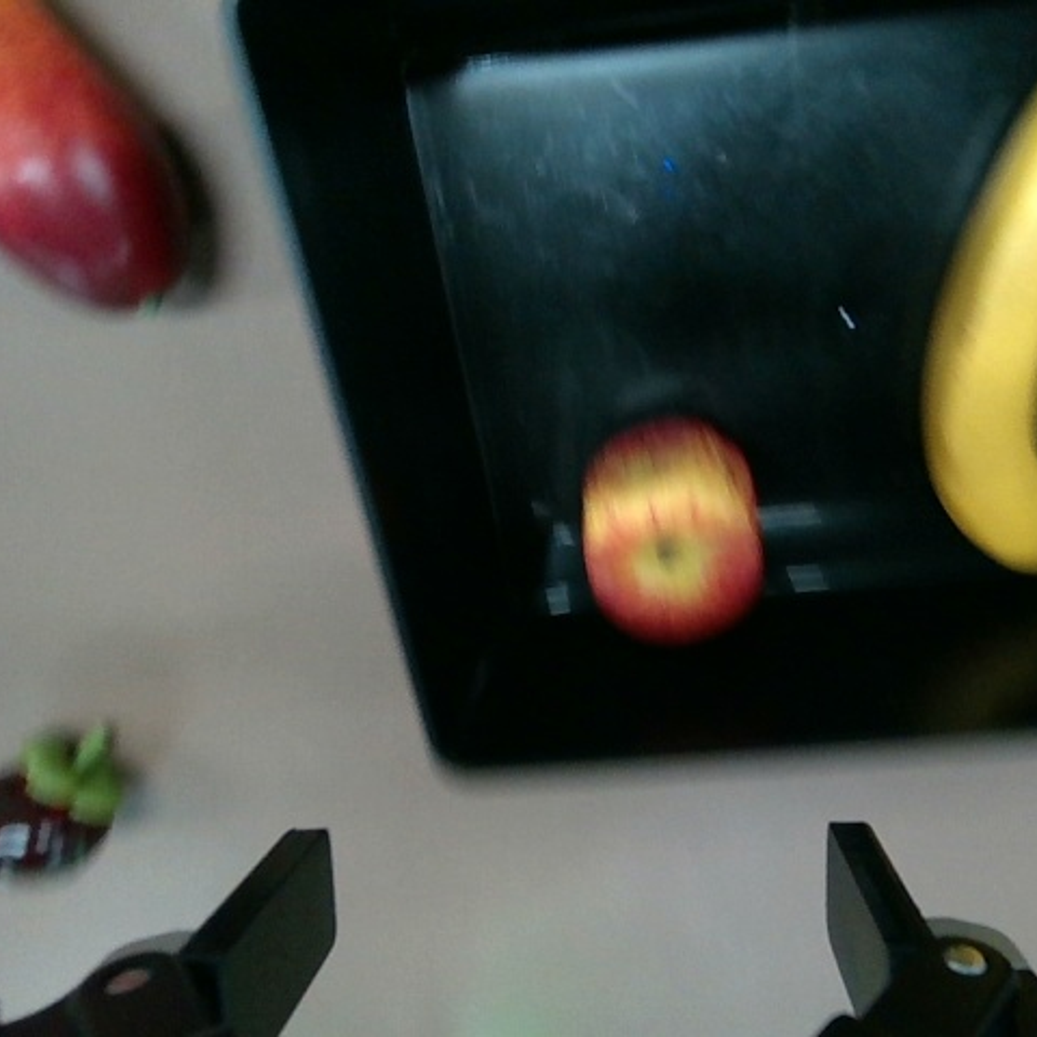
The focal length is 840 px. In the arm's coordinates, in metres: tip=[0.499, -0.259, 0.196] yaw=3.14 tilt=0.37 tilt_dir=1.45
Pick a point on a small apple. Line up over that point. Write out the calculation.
Small apple: at (672, 534)
Where the gripper would land: (623, 534)
Offset right in the picture ≈ 0.017 m
Offset up in the picture ≈ 0.001 m
Picture right, in the arm's axes = (cos(yaw), sin(yaw)) = (cos(3.14), sin(3.14)) = (-1.000, 0.002)
Picture up, in the arm's axes = (-sin(yaw), cos(yaw)) = (-0.002, -1.000)
Move = offset right × picture right + offset up × picture up = 0.017 × (-1.000, 0.002) + 0.001 × (-0.002, -1.000) = (-0.017, -0.001) m
New position = tip + move = (0.499, -0.259) + (-0.017, -0.001) = (0.482, -0.260) m
Length of the move = √((-0.017)² + (-0.001)²) = 0.017 m
Lined up to begin with (within 0.02 m)? 0.017 < 0.02, so yes
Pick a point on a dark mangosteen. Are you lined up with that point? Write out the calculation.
Dark mangosteen: at (39, 804)
Where the gripper would land: (623, 534)
Offset right in the picture ≈ -0.274 m
Offset up in the picture ≈ -0.148 m
Picture right, in the arm's axes = (cos(yaw), sin(yaw)) = (cos(3.14), sin(3.14)) = (-1.000, 0.002)
Picture up, in the arm's axes = (-sin(yaw), cos(yaw)) = (-0.002, -1.000)
Move = offset right × picture right + offset up × picture up = -0.274 × (-1.000, 0.002) + (-0.148) × (-0.002, -1.000) = (0.274, 0.147) m
New position = tip + move = (0.499, -0.259) + (0.274, 0.147) = (0.773, -0.112) m
Length of the move = √(0.274² + 0.147²) = 0.311 m
Lined up (within 0.02 m)? 0.311 ≥ 0.02, so no
